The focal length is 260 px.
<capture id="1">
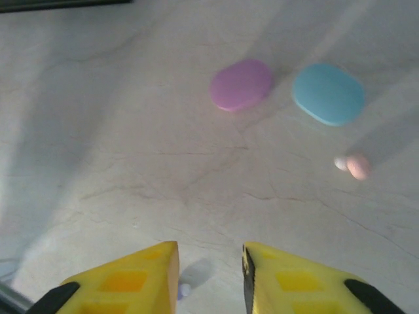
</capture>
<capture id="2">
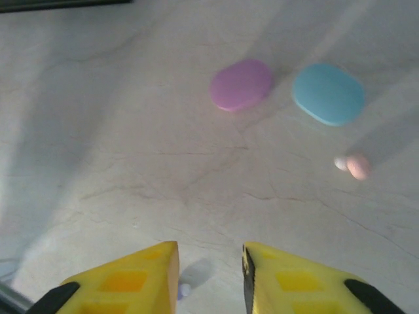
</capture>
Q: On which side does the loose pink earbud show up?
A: Right.
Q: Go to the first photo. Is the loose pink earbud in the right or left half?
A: Right.
